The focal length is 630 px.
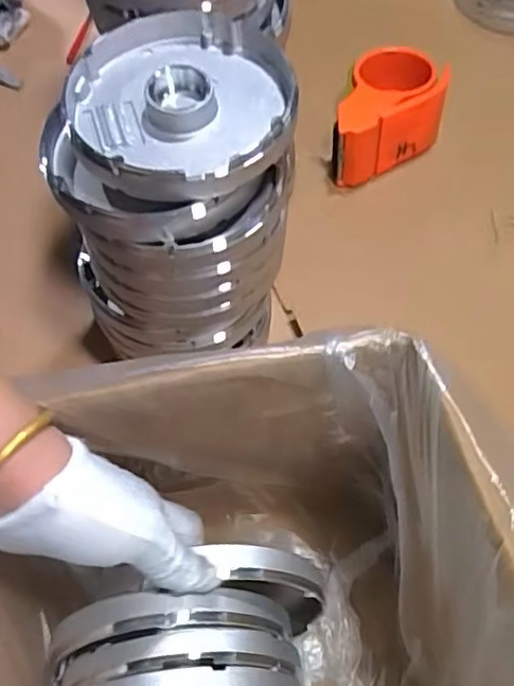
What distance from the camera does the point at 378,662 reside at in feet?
1.28

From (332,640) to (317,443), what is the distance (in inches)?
5.61

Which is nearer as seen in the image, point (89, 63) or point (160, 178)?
point (160, 178)

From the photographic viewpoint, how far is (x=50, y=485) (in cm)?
25.4

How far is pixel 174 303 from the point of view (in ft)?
1.41

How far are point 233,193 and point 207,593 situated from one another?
22.9 centimetres

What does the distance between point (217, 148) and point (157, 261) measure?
0.07 meters

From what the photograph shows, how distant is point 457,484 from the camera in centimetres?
30.8

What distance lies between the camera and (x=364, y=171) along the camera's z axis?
63.8 cm

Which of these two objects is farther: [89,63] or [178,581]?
[89,63]

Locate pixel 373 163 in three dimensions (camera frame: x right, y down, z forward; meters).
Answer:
(0.110, -0.158, 0.637)

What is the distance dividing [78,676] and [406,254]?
47.9cm

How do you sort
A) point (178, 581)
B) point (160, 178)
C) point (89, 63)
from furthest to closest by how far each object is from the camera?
point (89, 63) > point (160, 178) > point (178, 581)

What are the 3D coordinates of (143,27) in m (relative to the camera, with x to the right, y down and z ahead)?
(-0.069, -0.186, 0.441)

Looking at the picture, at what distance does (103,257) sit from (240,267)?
8.7cm

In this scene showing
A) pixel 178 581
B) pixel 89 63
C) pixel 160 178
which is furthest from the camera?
pixel 89 63

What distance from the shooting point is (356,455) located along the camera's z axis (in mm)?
392

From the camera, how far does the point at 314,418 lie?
1.169 ft

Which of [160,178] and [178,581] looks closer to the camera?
[178,581]

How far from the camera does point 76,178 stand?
1.369ft

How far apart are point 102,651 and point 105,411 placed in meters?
0.13

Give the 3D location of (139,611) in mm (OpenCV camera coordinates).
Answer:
(-61, 139, 305)

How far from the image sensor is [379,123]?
1.991 feet
